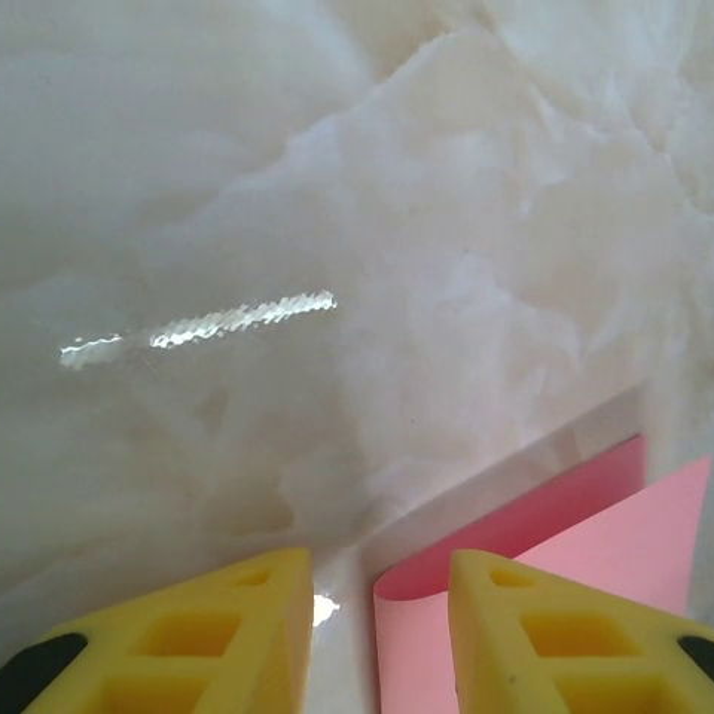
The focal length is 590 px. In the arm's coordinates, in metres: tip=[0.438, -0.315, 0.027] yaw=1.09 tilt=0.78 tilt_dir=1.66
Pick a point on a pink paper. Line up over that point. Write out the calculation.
Pink paper: at (631, 551)
Where the gripper would land: (347, 558)
Offset right in the picture ~ 0.093 m
Offset up in the picture ~ -0.020 m
Picture right, in the arm's axes = (cos(yaw), sin(yaw)) = (cos(1.09), sin(1.09)) = (0.462, 0.887)
Picture up, in the arm's axes = (-sin(yaw), cos(yaw)) = (-0.887, 0.462)
Move = offset right * picture right + offset up * picture up = 0.093 * (0.462, 0.887) + (-0.020) * (-0.887, 0.462) = (0.061, 0.073) m
Target = tip + move = (0.438, -0.315) + (0.061, 0.073) = (0.499, -0.242) m
Length of the move = sqrt(0.061**2 + 0.073**2) = 0.095 m
Lined up already (within 0.02 m)? 0.095 >= 0.02, so no
